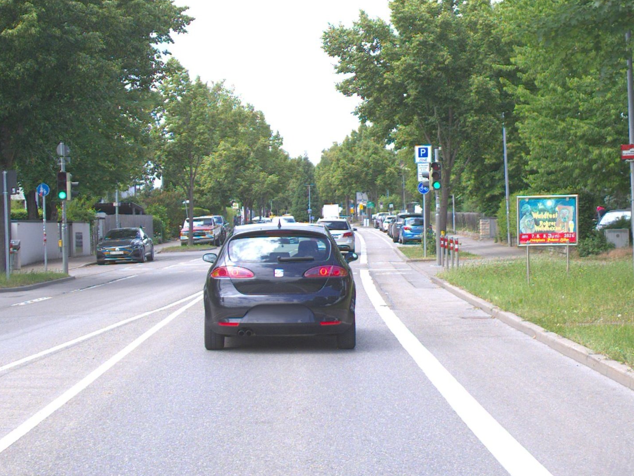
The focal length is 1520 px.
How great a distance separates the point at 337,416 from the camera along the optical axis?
37.1ft

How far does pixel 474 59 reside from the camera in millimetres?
53082

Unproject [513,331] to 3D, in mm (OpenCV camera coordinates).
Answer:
(2582, 1220, 19912)

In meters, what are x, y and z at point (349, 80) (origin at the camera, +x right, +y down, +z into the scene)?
(1.18, -5.60, 54.20)

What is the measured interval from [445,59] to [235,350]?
3598 cm

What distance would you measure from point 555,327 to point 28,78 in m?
21.0

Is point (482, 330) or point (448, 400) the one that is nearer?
point (448, 400)

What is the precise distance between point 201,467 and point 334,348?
7.68 m

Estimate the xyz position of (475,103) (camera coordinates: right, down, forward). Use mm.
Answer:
(5489, -4609, 52513)

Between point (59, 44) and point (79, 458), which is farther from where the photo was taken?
point (59, 44)

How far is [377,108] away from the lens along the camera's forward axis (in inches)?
2161

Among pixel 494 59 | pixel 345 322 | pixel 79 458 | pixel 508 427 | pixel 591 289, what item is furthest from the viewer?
pixel 494 59

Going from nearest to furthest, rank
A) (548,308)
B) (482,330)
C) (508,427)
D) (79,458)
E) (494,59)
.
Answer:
(79,458) → (508,427) → (482,330) → (548,308) → (494,59)

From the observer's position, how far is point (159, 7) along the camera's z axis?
126ft

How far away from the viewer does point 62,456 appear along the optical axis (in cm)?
961

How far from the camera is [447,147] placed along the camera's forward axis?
170 feet

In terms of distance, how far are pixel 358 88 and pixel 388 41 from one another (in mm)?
2127

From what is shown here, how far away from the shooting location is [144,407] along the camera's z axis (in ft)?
38.9

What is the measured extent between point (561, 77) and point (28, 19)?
18.1m

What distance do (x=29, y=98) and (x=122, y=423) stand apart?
27.6 metres

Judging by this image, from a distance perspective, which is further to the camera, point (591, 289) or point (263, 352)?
point (591, 289)

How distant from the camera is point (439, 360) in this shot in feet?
51.8

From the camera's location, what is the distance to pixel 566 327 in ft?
62.2
